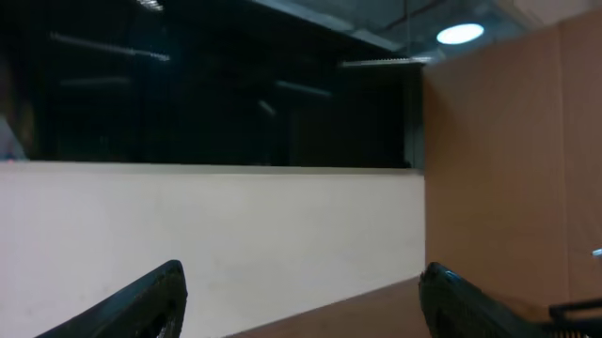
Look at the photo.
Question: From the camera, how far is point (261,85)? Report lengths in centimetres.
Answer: 79.8 cm or so.

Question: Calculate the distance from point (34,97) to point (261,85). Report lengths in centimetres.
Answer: ~46.1 cm

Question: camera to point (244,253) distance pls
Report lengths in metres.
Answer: Maybe 0.682 m.

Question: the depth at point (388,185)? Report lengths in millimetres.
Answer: Its depth is about 1010 mm.

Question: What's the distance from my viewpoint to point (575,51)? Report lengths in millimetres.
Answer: Approximately 777 mm.

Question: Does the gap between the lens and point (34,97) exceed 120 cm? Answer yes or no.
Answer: No

